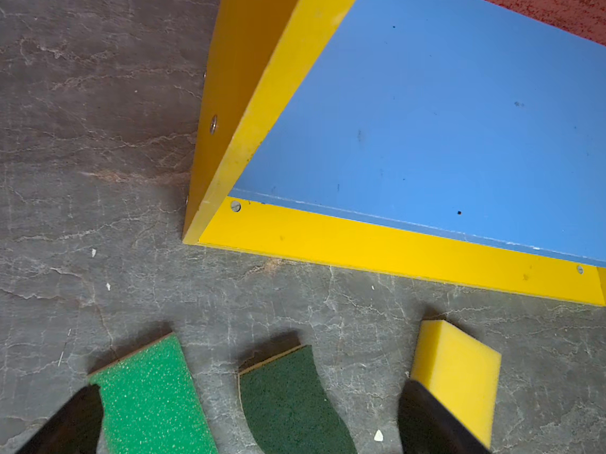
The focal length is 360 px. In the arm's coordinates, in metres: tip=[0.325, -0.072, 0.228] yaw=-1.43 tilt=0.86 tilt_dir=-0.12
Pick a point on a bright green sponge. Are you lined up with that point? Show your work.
Bright green sponge: pixel (157, 423)
Where the gripper would land if lowered vertically: (177, 361)
Gap right in the picture: about -0.013 m
Gap up in the picture: about -0.039 m
Picture right, in the arm's axes = (cos(yaw), sin(yaw)) = (cos(-1.43), sin(-1.43)) = (0.140, -0.990)
Picture up, in the arm's axes = (-sin(yaw), cos(yaw)) = (0.990, 0.140)
Move = gap right * picture right + gap up * picture up = -0.013 * (0.140, -0.990) + (-0.039) * (0.990, 0.140) = (-0.040, 0.007) m
Target = tip + move = (0.325, -0.072) + (-0.040, 0.007) = (0.285, -0.065) m
Length of the move = sqrt((-0.040)^2 + 0.007^2) = 0.041 m
Lined up (within 0.02 m)? 0.041 >= 0.02, so no
